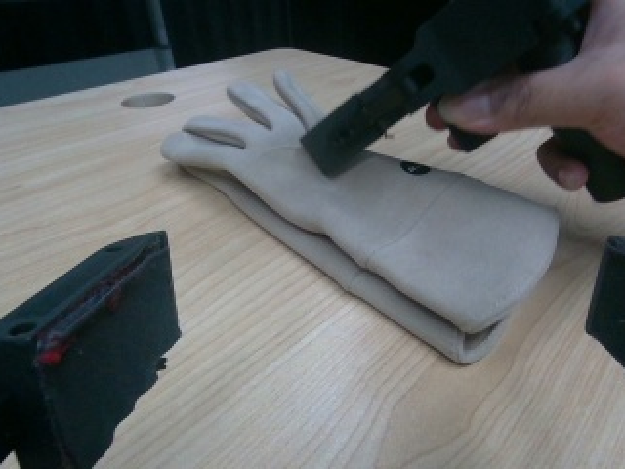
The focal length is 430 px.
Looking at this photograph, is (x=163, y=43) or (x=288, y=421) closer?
(x=288, y=421)

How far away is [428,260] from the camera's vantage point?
0.17 meters

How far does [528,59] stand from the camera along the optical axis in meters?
0.16

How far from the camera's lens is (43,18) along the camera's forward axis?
1.38 metres

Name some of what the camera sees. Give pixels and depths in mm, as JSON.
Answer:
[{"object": "glove", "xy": [397, 225], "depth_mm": 186}]

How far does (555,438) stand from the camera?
12.9 cm

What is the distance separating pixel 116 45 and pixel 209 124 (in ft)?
5.07

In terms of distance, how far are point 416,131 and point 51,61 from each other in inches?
60.13

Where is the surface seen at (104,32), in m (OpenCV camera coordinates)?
(-0.713, -0.697, 1.504)

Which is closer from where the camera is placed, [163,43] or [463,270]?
[463,270]

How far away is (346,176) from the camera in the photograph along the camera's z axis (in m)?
0.21

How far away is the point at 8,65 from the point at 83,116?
128.2 centimetres

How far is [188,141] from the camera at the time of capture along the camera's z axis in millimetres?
274

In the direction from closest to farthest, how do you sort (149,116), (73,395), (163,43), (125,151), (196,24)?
(73,395)
(125,151)
(149,116)
(196,24)
(163,43)

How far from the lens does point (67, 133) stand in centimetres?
36.2

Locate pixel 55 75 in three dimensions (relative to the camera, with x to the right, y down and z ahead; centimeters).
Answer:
(-85.4, -53.2, 146.8)

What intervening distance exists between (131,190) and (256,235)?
101 mm

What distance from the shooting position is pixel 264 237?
0.23 metres
